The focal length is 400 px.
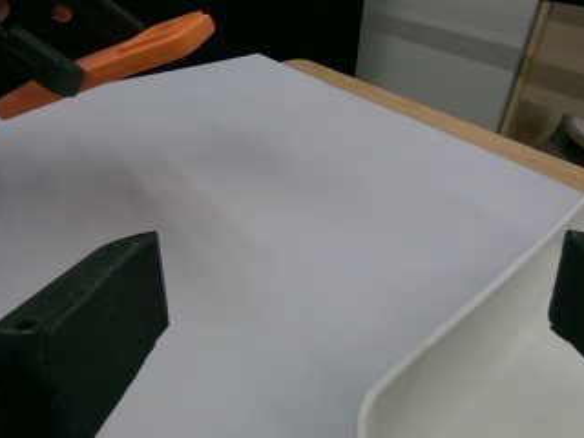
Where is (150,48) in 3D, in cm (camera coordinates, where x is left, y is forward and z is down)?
(8.2, 23.8, -10.0)

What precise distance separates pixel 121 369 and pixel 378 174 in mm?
340

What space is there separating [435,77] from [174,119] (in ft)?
4.407

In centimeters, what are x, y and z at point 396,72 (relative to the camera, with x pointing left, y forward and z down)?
(-45.0, 166.0, -62.8)

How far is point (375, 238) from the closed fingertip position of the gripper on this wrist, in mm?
205

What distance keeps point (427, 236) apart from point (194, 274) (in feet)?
0.594

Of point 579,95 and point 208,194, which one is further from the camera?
point 579,95

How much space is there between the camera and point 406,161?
1.331 feet

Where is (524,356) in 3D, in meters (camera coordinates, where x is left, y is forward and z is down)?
(-0.135, 0.220, 0.080)

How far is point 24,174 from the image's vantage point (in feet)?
1.273

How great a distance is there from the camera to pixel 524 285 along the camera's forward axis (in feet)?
0.585

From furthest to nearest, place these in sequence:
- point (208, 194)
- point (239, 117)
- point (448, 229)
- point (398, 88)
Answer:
1. point (398, 88)
2. point (239, 117)
3. point (208, 194)
4. point (448, 229)

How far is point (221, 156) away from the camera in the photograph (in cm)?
41.5

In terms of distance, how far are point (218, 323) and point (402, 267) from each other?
13.4cm

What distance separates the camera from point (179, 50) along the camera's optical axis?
0.793ft

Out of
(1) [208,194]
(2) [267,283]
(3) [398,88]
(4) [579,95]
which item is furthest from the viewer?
(3) [398,88]

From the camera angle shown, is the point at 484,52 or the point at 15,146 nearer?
the point at 15,146

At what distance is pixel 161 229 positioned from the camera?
32.3 centimetres

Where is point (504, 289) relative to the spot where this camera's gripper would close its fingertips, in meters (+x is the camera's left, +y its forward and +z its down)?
(-0.069, 0.042, 0.022)

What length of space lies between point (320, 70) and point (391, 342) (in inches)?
22.80

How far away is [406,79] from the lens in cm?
164.3

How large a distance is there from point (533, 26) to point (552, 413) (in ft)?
4.590

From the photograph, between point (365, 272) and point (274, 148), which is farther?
point (274, 148)

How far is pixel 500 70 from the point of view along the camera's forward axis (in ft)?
4.372

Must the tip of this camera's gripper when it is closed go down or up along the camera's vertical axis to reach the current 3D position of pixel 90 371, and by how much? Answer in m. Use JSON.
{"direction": "down", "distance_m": 0.018}

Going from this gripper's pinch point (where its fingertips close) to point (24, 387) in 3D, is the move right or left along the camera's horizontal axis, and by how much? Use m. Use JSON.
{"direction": "left", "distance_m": 0.055}

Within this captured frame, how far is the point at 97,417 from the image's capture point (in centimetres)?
6.8
